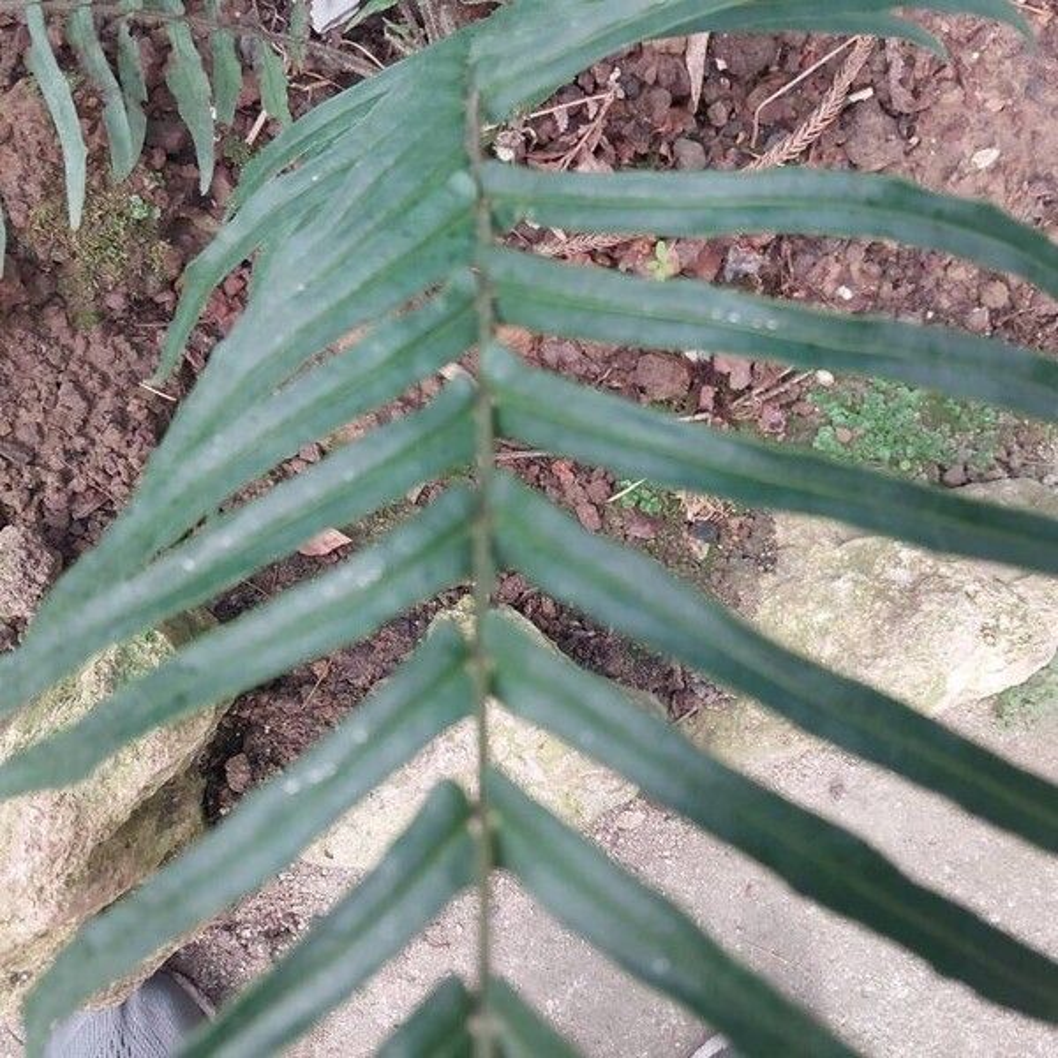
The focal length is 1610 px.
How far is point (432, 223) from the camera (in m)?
0.44
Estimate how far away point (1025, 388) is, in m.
0.41
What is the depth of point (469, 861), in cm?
40.2
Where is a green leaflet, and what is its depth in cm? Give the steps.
Position in the image: (261, 829)
Edge pixels: (25, 1020), (462, 663)
Size in the image = sqrt((462 - 25)**2 + (1020 - 663)**2) = 564 px
Physical size ~ 14.0 cm
Distance from the camera = focal length * physical size / size in the image = 1610 * 14.0 / 564 = 40.0 cm
